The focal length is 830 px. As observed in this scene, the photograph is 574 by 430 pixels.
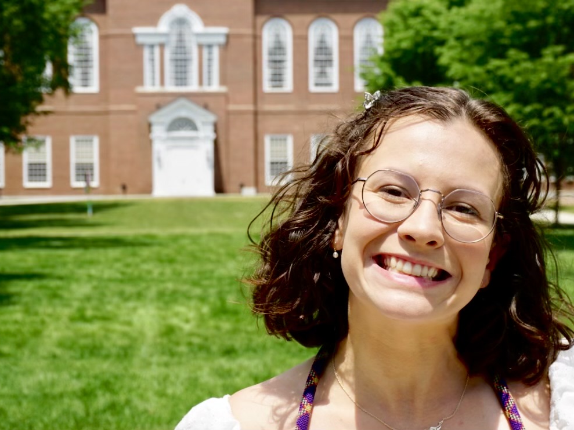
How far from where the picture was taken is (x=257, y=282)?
2190mm

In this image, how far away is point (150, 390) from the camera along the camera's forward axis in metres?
6.12

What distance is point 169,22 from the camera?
40426 mm

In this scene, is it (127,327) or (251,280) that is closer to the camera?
(251,280)

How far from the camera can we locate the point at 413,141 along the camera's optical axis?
190cm

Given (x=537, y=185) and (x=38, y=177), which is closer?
(x=537, y=185)

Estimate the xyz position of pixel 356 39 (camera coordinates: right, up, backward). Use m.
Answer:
(3.51, 8.84, -41.89)

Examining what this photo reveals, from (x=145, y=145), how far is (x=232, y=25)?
286 inches

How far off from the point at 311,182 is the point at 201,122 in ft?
124

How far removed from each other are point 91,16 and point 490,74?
2775cm

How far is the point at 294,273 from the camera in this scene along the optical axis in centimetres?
214

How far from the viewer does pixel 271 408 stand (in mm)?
1977

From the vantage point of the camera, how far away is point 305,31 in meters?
41.5

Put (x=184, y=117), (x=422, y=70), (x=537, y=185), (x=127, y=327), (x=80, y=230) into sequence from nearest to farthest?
(x=537, y=185), (x=127, y=327), (x=80, y=230), (x=422, y=70), (x=184, y=117)

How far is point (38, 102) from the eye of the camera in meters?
24.4

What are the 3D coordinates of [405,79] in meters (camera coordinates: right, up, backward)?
(4.40, 5.05, -30.89)

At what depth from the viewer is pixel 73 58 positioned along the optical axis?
4119 cm

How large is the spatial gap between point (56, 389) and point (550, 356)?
4.77m

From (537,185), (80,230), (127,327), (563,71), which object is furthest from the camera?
(80,230)

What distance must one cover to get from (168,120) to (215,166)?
10.2ft

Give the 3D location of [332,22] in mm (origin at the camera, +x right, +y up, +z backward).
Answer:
(2295, 9629, -41648)

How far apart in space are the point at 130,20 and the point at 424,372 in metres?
40.6
